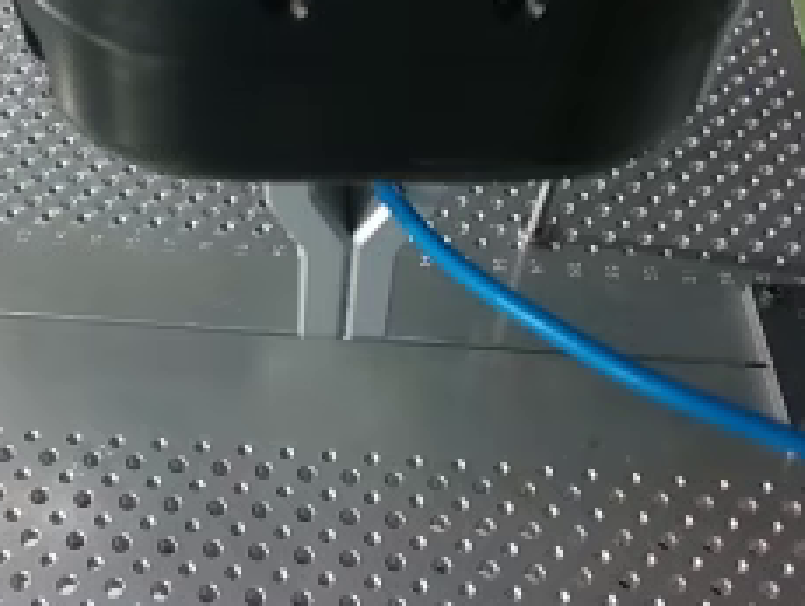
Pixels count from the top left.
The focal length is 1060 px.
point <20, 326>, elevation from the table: 0.0 cm
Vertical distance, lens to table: 43.6 cm
